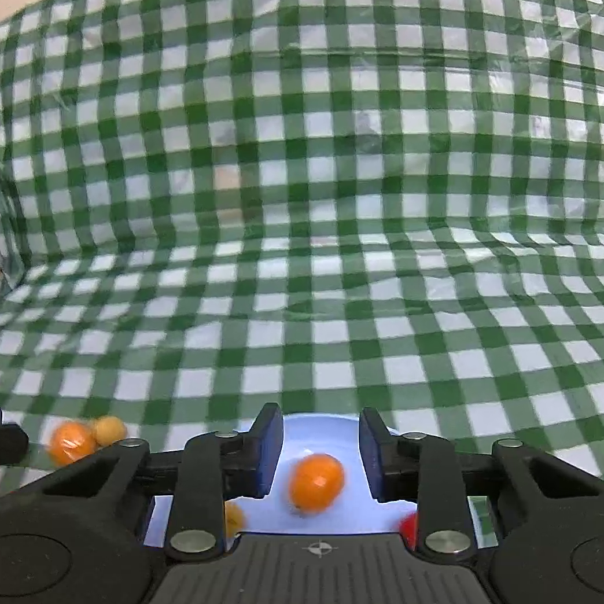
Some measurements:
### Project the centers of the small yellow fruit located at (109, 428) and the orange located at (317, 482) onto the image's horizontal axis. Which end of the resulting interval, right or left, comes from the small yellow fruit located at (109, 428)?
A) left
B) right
A)

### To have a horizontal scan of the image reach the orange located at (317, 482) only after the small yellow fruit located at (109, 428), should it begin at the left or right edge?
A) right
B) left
B)

